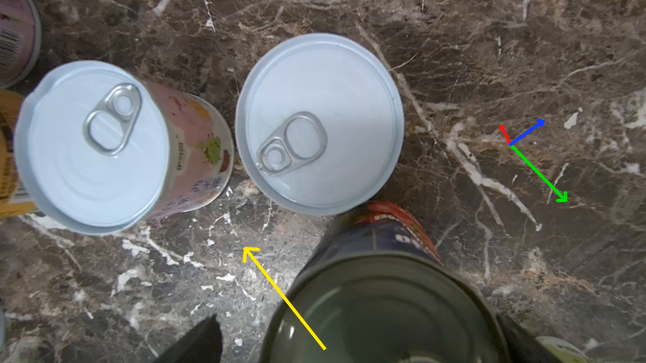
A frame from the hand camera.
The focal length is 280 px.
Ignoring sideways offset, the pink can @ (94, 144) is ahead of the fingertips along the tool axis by 61 millimetres.
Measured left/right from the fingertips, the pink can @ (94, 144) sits 121 millimetres to the left.
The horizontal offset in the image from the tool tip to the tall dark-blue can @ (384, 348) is 9 millimetres to the right.
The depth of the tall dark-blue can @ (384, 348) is 76 millimetres.
